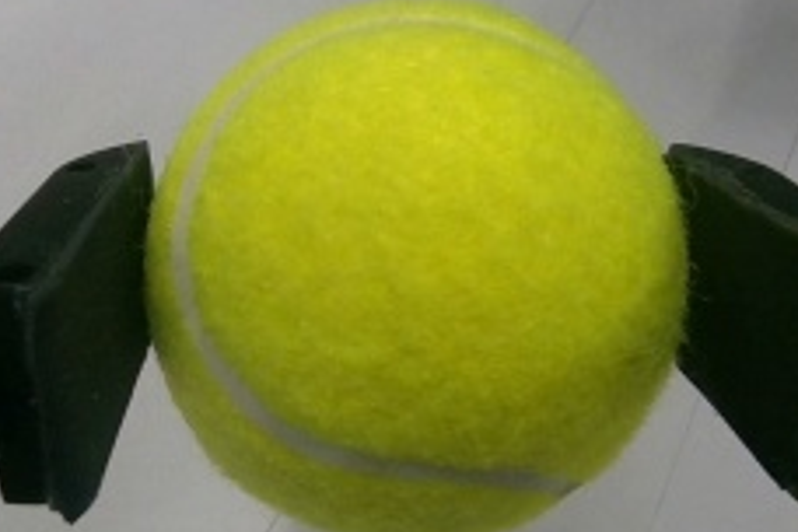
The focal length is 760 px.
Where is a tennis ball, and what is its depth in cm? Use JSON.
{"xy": [414, 253], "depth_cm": 8.3}
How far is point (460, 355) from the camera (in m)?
0.08
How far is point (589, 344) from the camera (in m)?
0.09
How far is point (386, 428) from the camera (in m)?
0.08
